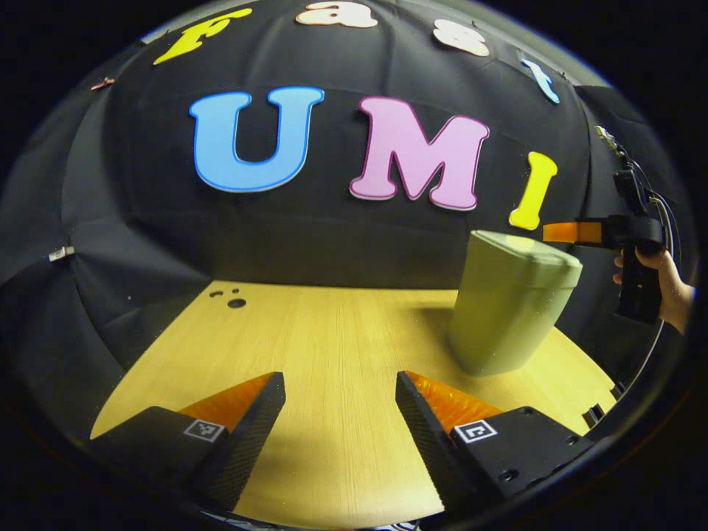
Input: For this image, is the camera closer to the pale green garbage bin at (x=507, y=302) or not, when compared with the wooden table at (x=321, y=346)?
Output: yes
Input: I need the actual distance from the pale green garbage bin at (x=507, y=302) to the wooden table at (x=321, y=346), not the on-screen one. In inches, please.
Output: 14.6 in
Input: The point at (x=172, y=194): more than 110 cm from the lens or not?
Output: no
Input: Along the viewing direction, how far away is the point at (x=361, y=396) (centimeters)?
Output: 34.3 cm
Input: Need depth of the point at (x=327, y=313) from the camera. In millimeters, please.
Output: 596 mm
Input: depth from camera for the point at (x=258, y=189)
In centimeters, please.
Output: 51.0 cm
